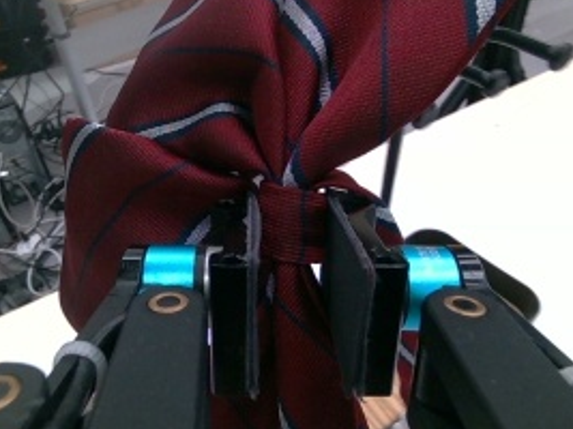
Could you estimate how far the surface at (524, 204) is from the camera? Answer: 433 millimeters
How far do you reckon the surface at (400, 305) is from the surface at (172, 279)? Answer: 39 millimeters
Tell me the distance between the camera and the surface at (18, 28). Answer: 2202 millimeters
